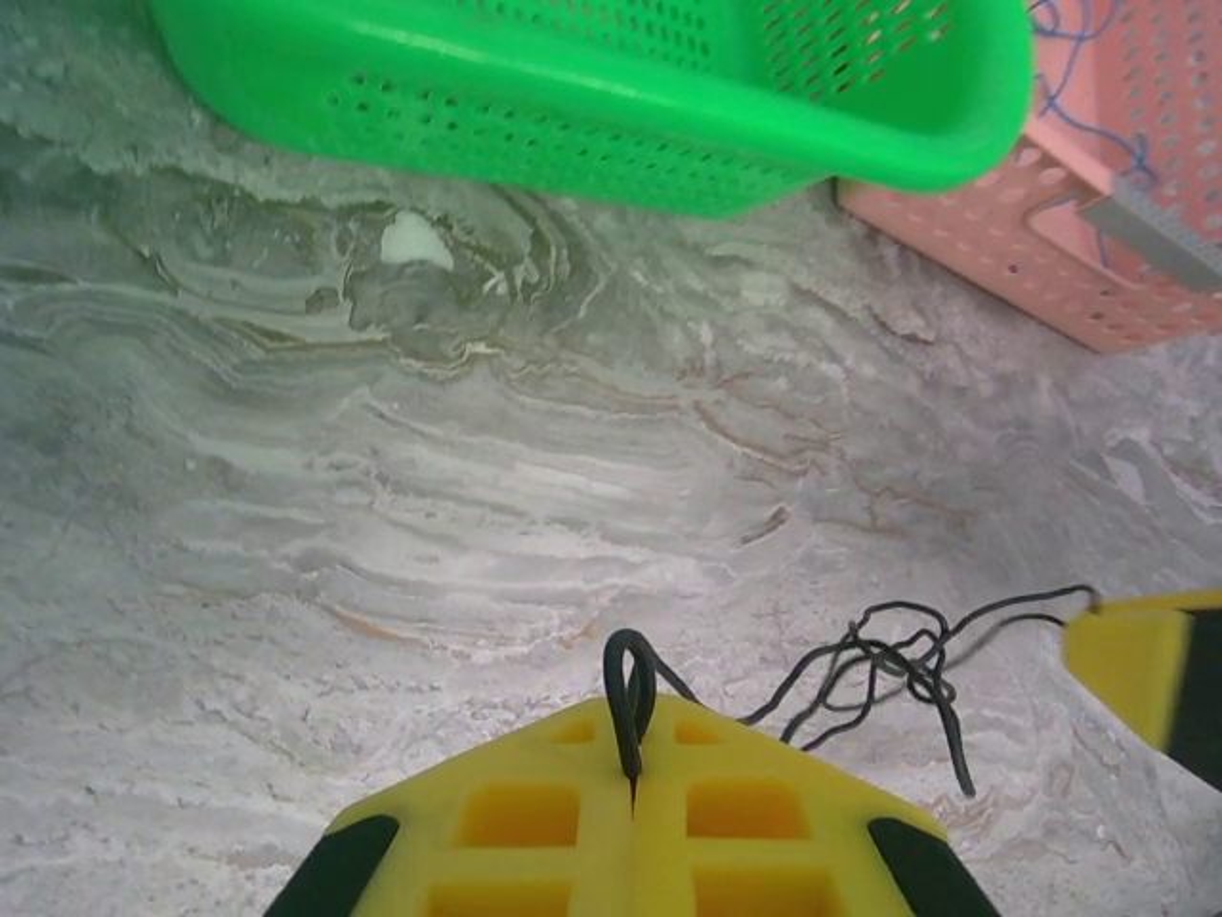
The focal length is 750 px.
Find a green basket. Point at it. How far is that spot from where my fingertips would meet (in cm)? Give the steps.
Where the fingertips would meet: at (630, 741), depth: about 9.3 cm
Green basket: at (573, 96), depth: about 14.5 cm
Ahead = object depth - fingertip depth = 14.5 - 9.3 = 5.2 cm
Right of the fingertips: about -1.0 cm
Down from the fingertips: about -10.6 cm
Total distance = sqrt(ahead^2 + right^2 + down^2) = sqrt(5.2^2 + (-1.0)^2 + (-10.6)^2) = 11.8 cm
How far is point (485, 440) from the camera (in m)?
0.222
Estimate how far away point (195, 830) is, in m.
0.169
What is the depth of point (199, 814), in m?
0.169
